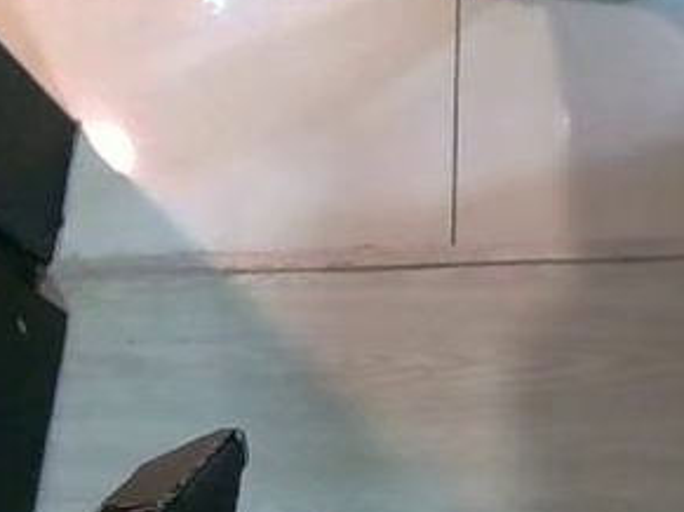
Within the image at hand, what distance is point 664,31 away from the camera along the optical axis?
761 mm

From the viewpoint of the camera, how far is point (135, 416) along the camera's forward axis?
728 millimetres

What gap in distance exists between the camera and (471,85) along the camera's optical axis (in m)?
0.780

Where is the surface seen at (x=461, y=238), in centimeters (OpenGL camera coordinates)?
(9.2, 1.3, -73.1)

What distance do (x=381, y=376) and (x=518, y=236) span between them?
0.486 feet

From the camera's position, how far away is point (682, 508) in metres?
0.619

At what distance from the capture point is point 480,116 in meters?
0.767

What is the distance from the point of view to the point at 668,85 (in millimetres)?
742

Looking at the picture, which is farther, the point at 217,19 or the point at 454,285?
the point at 217,19

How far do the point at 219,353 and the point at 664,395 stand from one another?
0.328 metres

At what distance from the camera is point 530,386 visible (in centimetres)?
67.5

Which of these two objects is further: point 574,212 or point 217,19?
point 217,19

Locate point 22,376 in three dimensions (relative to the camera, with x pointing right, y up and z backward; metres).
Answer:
(-0.232, -0.089, -0.715)

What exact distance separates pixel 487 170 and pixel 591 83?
0.356 ft

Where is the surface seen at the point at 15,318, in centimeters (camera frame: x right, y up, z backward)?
(-23.5, -4.6, -71.2)

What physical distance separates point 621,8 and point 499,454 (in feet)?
1.236

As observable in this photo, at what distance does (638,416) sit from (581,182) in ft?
0.612

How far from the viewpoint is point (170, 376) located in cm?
73.6

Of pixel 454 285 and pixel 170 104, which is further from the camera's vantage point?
pixel 170 104

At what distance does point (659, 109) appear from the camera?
73.6 centimetres

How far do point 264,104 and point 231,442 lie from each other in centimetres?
71.9
